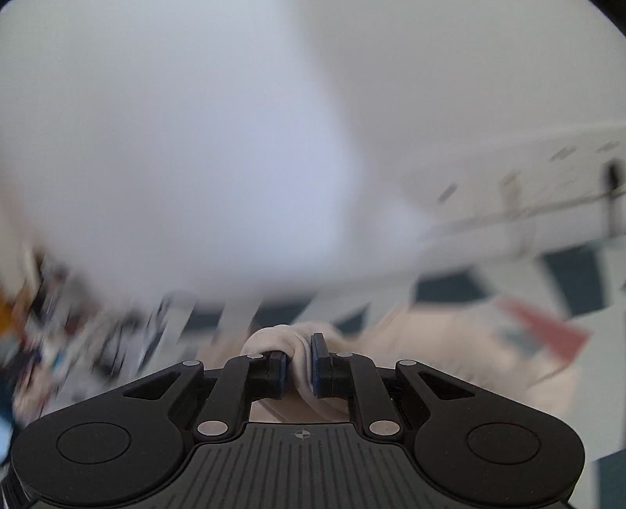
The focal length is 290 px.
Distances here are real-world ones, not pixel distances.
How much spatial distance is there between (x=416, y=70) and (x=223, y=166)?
29.0 cm

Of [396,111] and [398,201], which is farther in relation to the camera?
[398,201]

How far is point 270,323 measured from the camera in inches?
17.81

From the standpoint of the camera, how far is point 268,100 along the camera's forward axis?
322 mm

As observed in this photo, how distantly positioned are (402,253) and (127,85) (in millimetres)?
510

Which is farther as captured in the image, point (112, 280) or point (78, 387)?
point (112, 280)

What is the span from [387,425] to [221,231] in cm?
44.9

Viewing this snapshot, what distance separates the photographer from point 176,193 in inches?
17.82

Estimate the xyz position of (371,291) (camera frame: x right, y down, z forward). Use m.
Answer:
(0.105, 0.026, 0.404)

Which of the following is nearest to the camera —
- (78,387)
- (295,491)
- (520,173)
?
(295,491)

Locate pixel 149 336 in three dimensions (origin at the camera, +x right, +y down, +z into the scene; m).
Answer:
(-0.347, 0.152, 0.618)

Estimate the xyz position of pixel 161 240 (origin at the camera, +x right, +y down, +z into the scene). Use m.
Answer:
(-0.266, -0.063, 0.531)

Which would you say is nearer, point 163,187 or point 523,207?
point 523,207

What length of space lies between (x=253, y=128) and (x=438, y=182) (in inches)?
9.62

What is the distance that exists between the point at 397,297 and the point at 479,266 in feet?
0.398

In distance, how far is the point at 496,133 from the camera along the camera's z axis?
0.816 feet

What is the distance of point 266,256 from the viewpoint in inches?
18.41

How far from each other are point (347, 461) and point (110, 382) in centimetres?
67.7

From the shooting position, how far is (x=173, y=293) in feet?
2.012

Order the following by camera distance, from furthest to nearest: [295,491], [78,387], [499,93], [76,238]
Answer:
[76,238], [78,387], [499,93], [295,491]

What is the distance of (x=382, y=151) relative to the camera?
0.316 m

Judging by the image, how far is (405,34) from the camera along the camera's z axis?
8.81 inches

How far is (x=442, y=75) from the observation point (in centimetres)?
23.8
